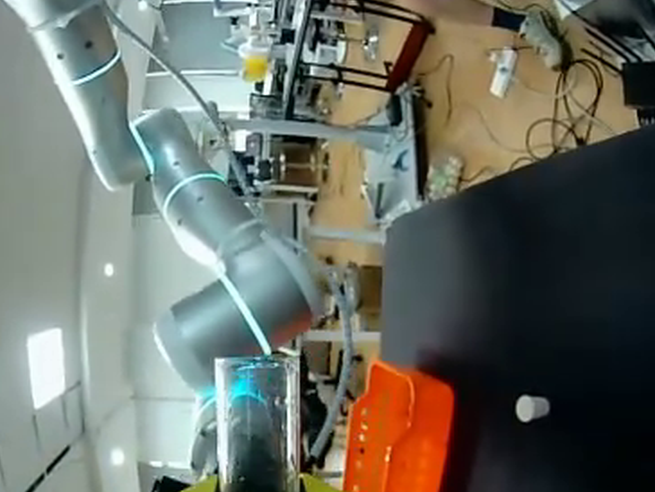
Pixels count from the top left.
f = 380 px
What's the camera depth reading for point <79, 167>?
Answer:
Somewhere near 10.5 feet.
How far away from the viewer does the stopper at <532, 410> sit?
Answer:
Approximately 0.9 feet.
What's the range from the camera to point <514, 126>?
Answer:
It's about 4.5 feet away.
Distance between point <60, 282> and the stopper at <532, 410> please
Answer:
Estimated: 11.7 feet.
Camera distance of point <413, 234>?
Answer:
Approximately 1.9 feet.
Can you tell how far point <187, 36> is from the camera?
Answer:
Roughly 16.7 feet.
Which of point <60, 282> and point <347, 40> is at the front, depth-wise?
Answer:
That's point <60, 282>.
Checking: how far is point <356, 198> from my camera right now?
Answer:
That's 10.9 feet.
